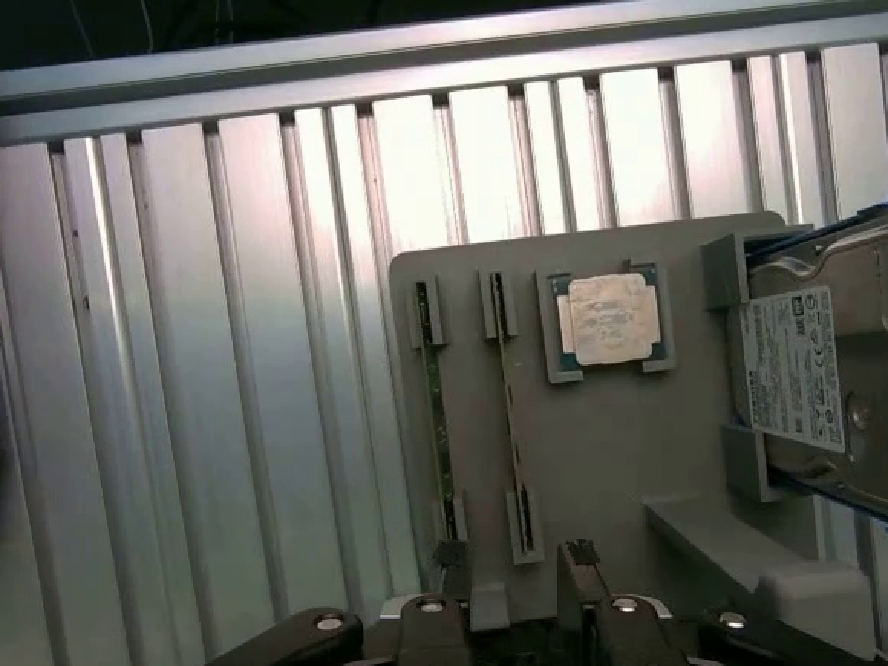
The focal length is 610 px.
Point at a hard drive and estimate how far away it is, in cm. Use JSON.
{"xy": [882, 447], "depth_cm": 19.8}
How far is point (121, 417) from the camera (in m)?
0.315
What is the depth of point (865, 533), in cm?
32.8
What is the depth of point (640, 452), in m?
0.313
